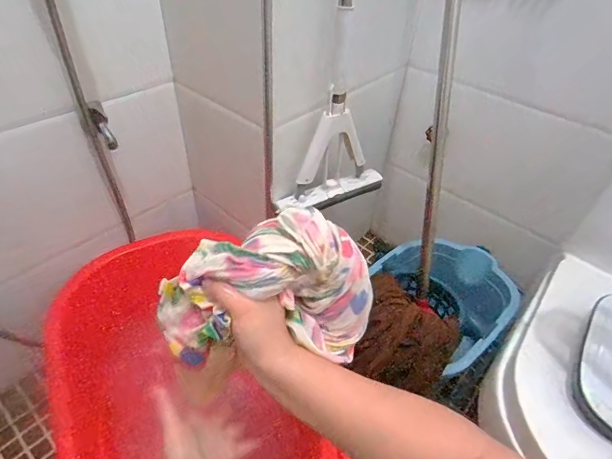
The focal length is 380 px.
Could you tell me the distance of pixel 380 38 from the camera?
0.961 meters

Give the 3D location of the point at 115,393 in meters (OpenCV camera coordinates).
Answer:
(-0.387, 0.334, 0.780)

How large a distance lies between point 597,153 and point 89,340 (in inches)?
43.52

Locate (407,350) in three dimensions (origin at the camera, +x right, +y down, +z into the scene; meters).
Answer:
(0.196, 0.235, 0.746)

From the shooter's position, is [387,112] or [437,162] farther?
[387,112]

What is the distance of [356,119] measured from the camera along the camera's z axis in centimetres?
113.3

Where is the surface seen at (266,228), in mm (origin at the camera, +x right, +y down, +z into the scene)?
(-41, -1, 395)

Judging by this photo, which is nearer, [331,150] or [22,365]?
[331,150]

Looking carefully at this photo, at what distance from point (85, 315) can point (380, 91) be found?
0.903 meters

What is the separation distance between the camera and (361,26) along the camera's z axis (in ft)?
3.159

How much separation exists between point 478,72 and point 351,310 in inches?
30.10

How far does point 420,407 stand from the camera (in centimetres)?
36.6

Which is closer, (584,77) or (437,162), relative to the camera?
(437,162)

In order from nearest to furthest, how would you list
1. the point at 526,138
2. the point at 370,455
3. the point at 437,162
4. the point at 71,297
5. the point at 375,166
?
the point at 370,455
the point at 437,162
the point at 71,297
the point at 526,138
the point at 375,166

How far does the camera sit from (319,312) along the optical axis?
40.5cm

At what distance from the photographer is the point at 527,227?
103.3 centimetres

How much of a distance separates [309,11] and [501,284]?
702 millimetres

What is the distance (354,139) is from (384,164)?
39.8 centimetres

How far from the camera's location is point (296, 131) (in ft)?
2.518

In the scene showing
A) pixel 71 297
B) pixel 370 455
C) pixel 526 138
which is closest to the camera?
pixel 370 455

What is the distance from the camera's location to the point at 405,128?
109.2 cm

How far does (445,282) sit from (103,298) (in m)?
0.744

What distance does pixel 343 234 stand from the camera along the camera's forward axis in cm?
39.4
